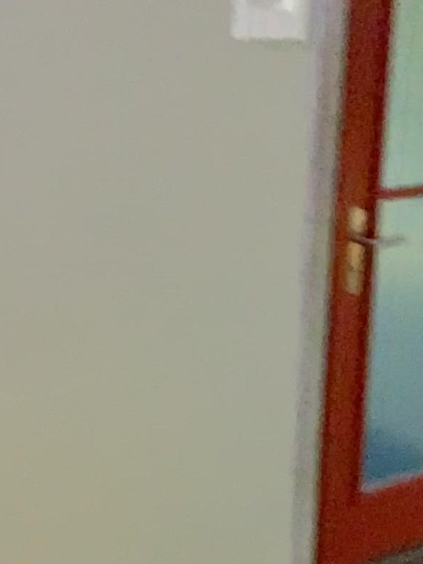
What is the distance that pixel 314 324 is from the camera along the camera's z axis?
3.13 meters

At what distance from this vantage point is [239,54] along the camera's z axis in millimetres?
2718

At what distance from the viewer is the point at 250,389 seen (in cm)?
294

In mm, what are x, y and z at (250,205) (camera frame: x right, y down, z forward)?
(93, -182, 2834)

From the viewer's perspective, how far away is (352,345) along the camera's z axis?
3.23 metres

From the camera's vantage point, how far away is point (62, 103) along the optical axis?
2.43m

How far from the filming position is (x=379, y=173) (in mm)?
4114

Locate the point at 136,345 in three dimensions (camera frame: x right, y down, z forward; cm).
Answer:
(-17, 15, 268)

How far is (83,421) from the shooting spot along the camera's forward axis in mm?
2611

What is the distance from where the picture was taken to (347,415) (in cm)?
326

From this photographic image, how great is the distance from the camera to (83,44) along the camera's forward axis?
8.00 ft
